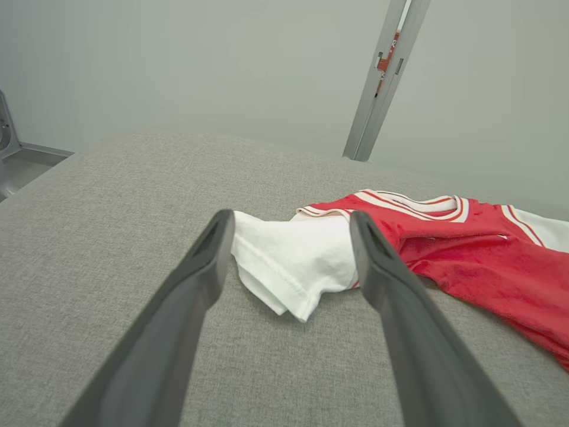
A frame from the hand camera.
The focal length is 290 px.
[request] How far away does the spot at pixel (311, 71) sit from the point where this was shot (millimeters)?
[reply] 670 millimeters.
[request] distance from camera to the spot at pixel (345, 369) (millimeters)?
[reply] 194 millimeters.
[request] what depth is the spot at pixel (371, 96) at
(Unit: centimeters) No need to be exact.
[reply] 69 centimeters.
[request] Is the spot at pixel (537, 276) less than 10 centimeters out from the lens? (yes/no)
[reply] No.
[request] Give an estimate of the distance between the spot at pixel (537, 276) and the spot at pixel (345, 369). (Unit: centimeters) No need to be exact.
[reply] 22 centimeters.
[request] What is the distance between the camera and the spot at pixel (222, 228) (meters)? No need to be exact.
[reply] 0.09 meters.
